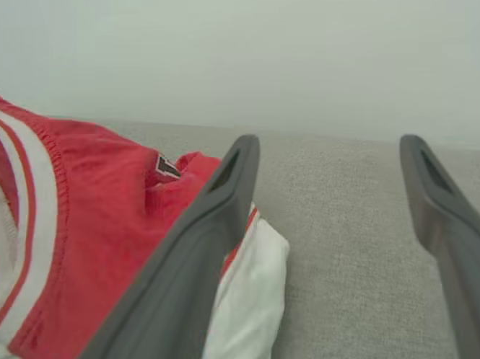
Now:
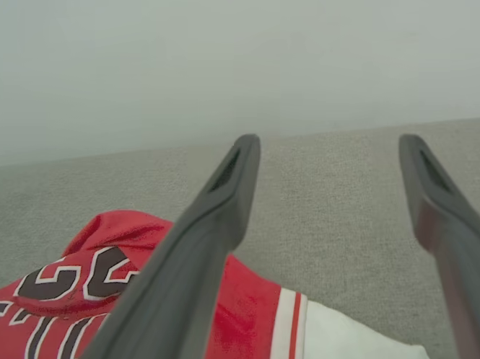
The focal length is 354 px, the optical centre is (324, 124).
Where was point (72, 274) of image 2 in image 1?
hidden
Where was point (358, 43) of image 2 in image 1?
[460, 61]
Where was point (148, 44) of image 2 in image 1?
[254, 28]
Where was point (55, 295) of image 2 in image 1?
hidden
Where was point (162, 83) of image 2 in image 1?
[257, 68]
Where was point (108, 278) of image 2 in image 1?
hidden
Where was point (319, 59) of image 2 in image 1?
[416, 70]
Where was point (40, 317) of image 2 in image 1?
hidden
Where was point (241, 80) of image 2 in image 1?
[333, 78]
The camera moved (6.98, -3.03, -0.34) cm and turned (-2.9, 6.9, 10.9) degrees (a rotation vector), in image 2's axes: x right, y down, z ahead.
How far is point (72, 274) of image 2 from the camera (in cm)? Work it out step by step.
Same point in image 1: hidden, so can't triangulate
Depth ≈ 24.3 cm
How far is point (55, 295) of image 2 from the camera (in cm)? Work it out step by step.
Same point in image 1: hidden, so can't triangulate
Depth ≈ 23.2 cm
